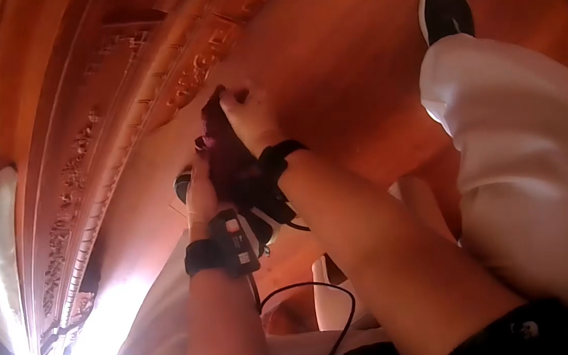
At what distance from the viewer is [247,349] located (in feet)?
0.935

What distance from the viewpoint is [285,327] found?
0.704 meters

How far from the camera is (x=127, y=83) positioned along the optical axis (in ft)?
1.002

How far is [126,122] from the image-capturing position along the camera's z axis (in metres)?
0.352

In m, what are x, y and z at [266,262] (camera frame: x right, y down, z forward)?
(-0.038, 0.196, 0.714)

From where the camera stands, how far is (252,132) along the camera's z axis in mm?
367

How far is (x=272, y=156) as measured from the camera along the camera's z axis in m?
0.341

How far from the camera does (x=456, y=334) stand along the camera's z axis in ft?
0.451

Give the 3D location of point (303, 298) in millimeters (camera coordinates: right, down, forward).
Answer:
(58, 324, 806)

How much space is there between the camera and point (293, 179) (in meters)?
0.324

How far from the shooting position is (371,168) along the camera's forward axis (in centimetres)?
55.5

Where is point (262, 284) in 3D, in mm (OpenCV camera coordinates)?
(-48, 255, 722)
